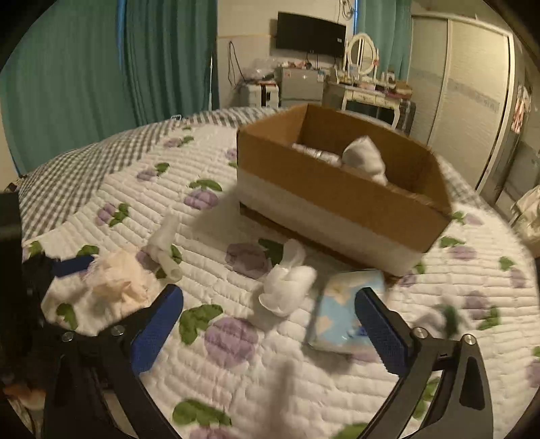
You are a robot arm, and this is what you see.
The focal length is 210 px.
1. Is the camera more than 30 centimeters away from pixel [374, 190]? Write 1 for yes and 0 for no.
0
